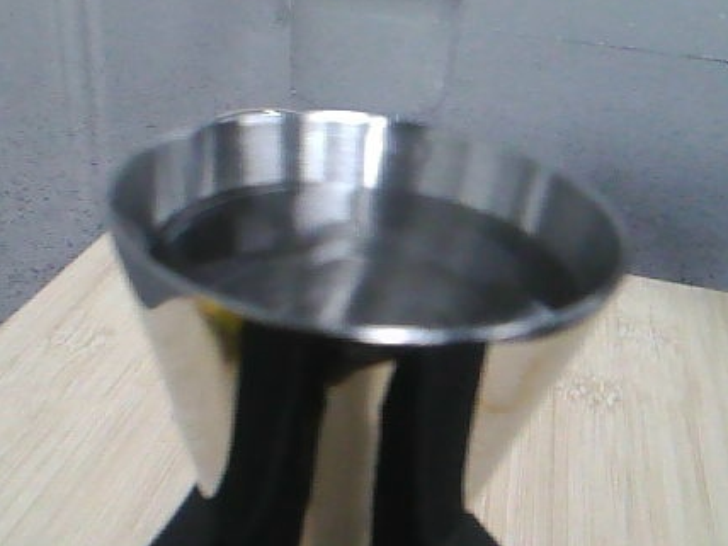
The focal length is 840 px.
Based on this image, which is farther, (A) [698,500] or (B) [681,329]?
(B) [681,329]

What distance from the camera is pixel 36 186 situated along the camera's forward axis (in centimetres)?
40.4

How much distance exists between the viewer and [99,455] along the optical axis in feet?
0.738

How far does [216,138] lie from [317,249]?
0.056 ft

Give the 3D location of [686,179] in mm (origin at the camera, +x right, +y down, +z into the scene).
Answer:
(184, -53, 492)

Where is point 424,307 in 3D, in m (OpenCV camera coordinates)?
(0.007, 0.004, 0.097)

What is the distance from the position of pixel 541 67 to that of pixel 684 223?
269 millimetres

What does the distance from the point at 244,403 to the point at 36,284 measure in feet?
0.945

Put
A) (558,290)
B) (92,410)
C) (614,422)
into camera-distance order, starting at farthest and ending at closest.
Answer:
(614,422)
(92,410)
(558,290)

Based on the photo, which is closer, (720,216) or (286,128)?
(286,128)

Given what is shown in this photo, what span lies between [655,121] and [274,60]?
0.271 meters

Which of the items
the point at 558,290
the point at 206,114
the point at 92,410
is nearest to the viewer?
the point at 558,290

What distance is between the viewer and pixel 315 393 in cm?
6.3

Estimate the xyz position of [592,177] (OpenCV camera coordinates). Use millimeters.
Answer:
(129, -54, 482)

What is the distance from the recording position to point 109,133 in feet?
1.541

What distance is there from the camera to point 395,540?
0.079 metres

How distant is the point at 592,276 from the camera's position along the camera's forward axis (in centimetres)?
8.3

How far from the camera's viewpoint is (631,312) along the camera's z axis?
320mm

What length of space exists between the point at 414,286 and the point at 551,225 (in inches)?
0.68

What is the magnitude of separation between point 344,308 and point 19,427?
167mm

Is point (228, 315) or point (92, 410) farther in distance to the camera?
point (92, 410)

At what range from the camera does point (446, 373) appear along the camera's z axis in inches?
2.55

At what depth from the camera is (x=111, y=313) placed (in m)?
0.284
